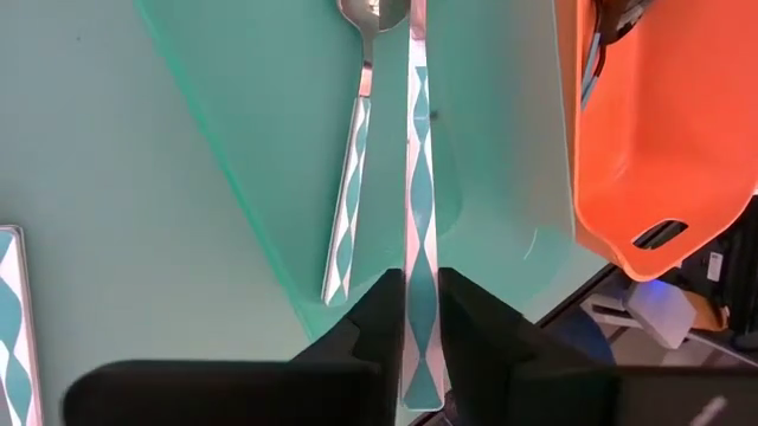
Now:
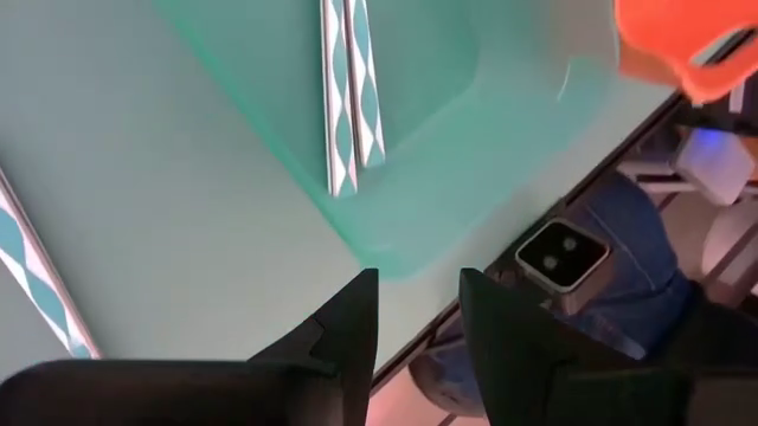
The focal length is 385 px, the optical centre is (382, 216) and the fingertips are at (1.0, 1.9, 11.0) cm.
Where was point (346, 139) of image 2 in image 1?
[347, 253]
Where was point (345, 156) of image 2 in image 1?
[342, 268]
